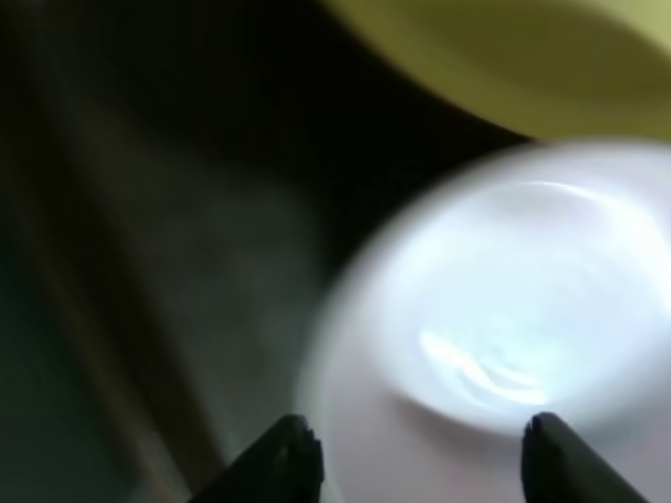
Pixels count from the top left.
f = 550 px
Tell me the distance from the camera to the point at (539, 398). In cm, please. No need to be exact.
15 centimetres
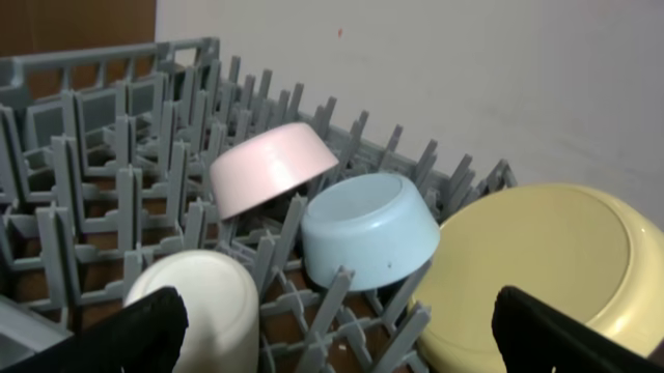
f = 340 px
Tell me the distance from the camera to the point at (449, 281). In cm, please. No need to be exact.
26 centimetres
